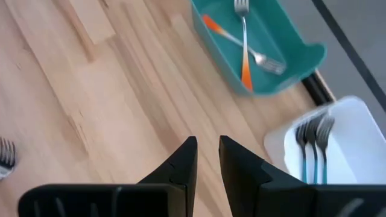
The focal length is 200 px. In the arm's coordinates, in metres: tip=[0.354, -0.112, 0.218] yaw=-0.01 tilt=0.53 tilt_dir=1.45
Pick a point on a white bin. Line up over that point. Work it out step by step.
White bin: pixel (355, 129)
Going straight down, the gripper lands at: (189, 142)
Offset right in the image ≈ 0.257 m
Offset up in the image ≈ 0.020 m
Image right, in the arm's axes = (cos(yaw), sin(yaw)) = (cos(-0.01), sin(-0.01)) = (1.000, -0.010)
Image up, in the arm's axes = (-sin(yaw), cos(yaw)) = (0.010, 1.000)
Move = offset right · image right + offset up · image up = 0.257 · (1.000, -0.010) + 0.020 · (0.010, 1.000) = (0.257, 0.017) m
Goal = tip + move = (0.354, -0.112) + (0.257, 0.017) = (0.611, -0.095) m
Length of the move = √(0.257² + 0.017²) = 0.258 m
Lined up before the move (within 0.02 m)? 0.258 ≥ 0.02, so no
